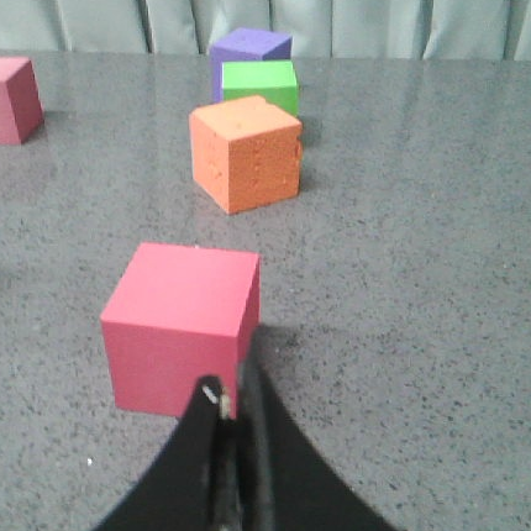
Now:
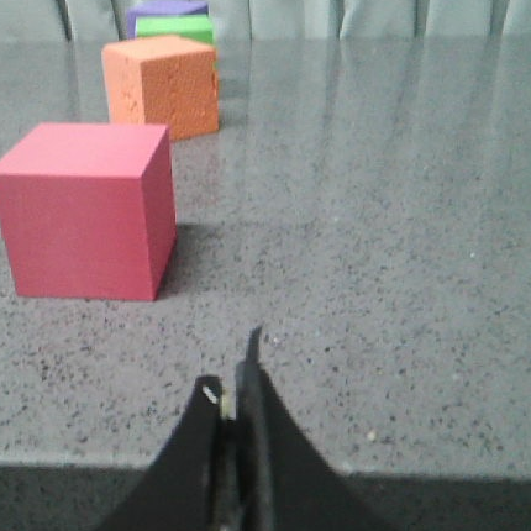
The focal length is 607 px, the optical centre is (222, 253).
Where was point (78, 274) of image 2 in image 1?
[172, 399]
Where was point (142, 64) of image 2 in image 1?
[230, 144]
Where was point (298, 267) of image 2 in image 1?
[373, 394]
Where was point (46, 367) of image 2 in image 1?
hidden
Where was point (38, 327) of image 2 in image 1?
[136, 449]
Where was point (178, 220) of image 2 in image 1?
[260, 319]
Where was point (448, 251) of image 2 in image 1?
[522, 386]
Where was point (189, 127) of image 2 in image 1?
[269, 195]
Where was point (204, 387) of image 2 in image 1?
on the gripper
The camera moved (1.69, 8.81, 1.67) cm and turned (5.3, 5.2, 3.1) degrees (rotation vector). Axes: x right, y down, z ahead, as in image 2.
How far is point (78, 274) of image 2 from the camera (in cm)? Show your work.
Same point in image 1: (172, 399)
Lens distortion: small
Without the rotation = (172, 399) rotated by (-5.3, -5.2, -3.1) degrees = (124, 466)
Shift in y = 466 - 274 = 192 px
Pixels from centre = 466 - 253 = 213 px
Depth = (focal length × move down - pixels from centre × move ahead) / shift = (607 × 8.81 - 213 × 1.67) / 192 = (5347.67 - 355.71) / 192 = 4991.96 / 192 = 26.0 cm
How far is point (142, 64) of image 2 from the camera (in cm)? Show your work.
Same point in image 1: (230, 144)
Lens distortion: small
Without the rotation = (230, 144) rotated by (-5.3, -5.2, -3.1) degrees = (171, 202)
Shift in y = 202 - 64 = 138 px
Pixels from centre = 202 - 253 = -51 px
Depth = (focal length × move down - pixels from centre × move ahead) / shift = (607 × 8.81 - (-51) × 1.67) / 138 = (5347.67 - (-85.17)) / 138 = 5432.84 / 138 = 39.4 cm
